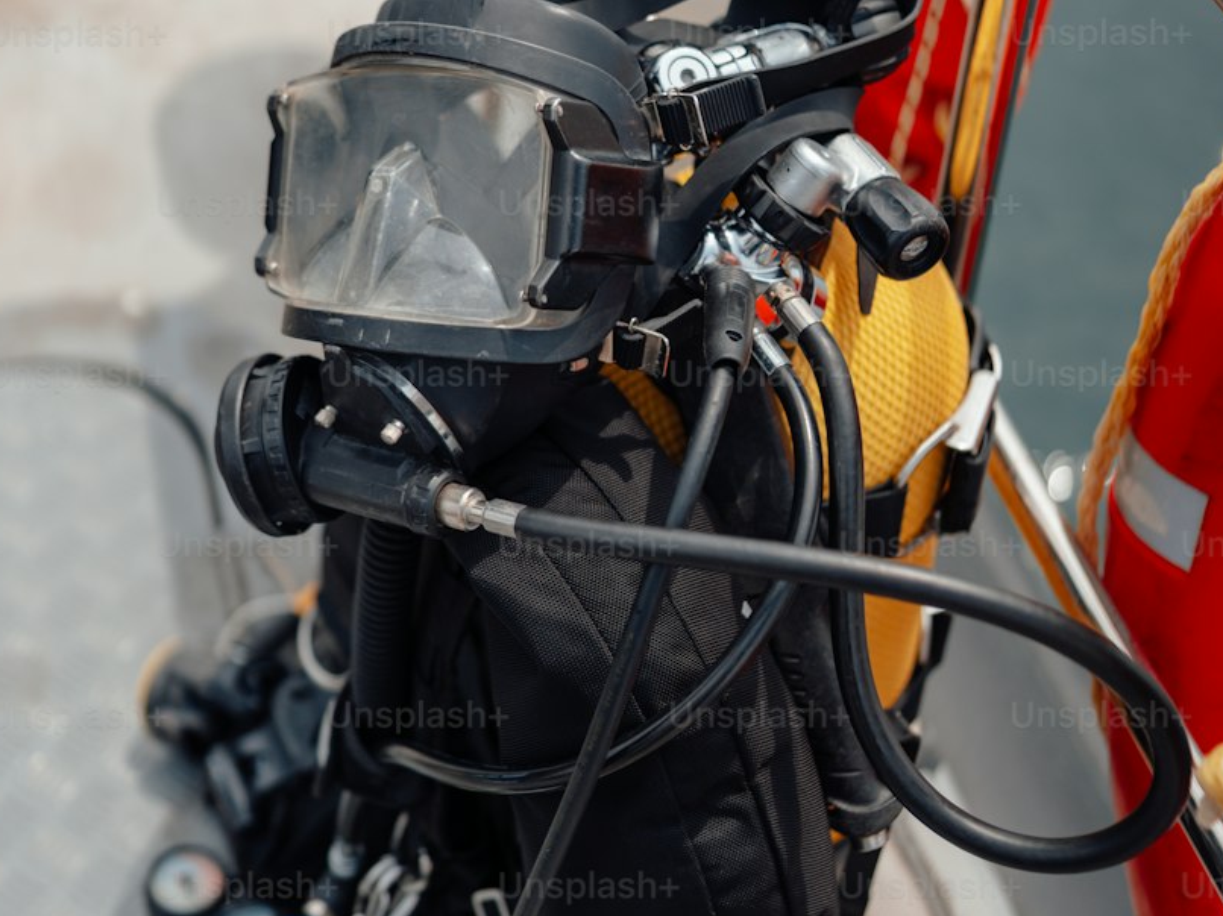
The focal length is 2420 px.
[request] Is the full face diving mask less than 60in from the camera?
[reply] Yes.
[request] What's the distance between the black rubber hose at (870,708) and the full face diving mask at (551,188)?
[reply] Roughly 11.1in.
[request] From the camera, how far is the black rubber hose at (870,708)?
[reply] Roughly 43.7in.
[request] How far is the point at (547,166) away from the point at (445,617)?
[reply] Roughly 10.6in.
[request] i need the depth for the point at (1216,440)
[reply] Roughly 48.8in.
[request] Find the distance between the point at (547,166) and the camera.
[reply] Roughly 44.7in.
